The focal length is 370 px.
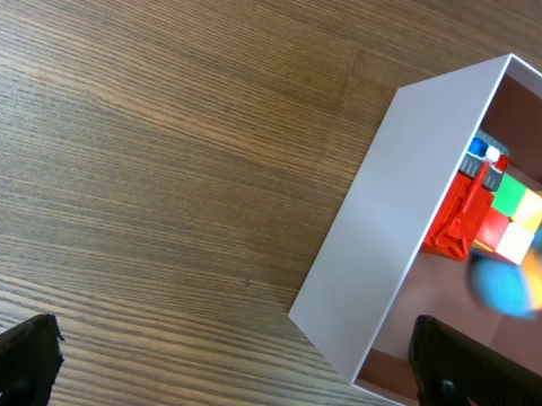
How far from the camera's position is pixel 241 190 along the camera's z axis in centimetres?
25.6

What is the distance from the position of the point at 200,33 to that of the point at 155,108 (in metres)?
0.06

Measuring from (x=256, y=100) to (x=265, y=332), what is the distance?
167mm

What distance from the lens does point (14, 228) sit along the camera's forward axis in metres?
0.21

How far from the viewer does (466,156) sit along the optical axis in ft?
0.72

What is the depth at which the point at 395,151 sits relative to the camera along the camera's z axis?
24.8 centimetres

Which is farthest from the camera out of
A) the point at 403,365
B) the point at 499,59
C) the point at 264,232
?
the point at 403,365

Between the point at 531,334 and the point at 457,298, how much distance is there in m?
0.06

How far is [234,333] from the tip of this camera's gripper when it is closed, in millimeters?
181

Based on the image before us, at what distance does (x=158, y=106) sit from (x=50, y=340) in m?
0.18

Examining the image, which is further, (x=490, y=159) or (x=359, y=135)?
(x=359, y=135)

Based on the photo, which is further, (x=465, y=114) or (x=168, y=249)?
(x=168, y=249)

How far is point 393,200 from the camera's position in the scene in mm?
226

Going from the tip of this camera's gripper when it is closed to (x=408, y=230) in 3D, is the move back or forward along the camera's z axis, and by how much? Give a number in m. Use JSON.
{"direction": "forward", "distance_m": 0.107}

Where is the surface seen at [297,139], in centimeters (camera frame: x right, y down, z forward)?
(1.8, -4.5, 26.4)

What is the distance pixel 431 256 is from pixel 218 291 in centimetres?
17.4

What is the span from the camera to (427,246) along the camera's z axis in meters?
0.23

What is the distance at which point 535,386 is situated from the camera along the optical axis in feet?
0.21

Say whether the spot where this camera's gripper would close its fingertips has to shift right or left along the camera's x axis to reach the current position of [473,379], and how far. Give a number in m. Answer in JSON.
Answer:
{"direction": "right", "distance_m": 0.049}

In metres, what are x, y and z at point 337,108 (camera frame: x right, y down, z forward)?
(0.047, -0.068, 0.271)

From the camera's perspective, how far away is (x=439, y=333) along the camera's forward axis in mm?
87

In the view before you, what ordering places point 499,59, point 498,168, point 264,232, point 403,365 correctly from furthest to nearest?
point 403,365
point 264,232
point 498,168
point 499,59

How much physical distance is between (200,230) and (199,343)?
3.22 inches

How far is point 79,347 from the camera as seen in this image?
0.764 ft

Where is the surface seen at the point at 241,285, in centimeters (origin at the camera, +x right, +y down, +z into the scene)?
(-2.2, 6.0, 26.3)

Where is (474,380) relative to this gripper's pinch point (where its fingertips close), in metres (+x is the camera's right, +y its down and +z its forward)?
(0.049, 0.001, -0.020)

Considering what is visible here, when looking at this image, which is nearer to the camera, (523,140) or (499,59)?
(499,59)
